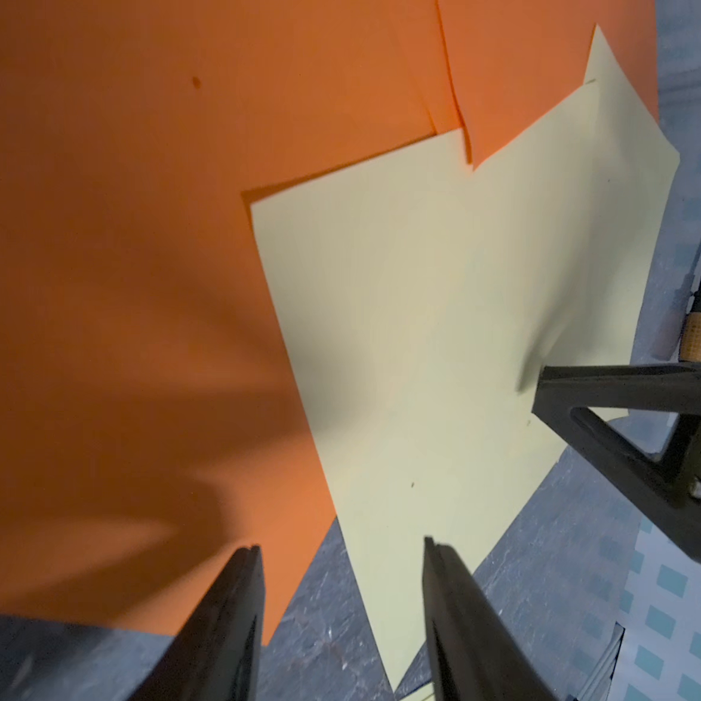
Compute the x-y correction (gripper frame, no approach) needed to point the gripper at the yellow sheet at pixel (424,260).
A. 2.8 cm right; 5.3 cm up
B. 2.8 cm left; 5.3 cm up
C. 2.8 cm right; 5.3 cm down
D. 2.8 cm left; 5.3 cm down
A

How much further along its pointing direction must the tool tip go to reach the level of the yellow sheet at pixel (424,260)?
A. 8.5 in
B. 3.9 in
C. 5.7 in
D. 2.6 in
D

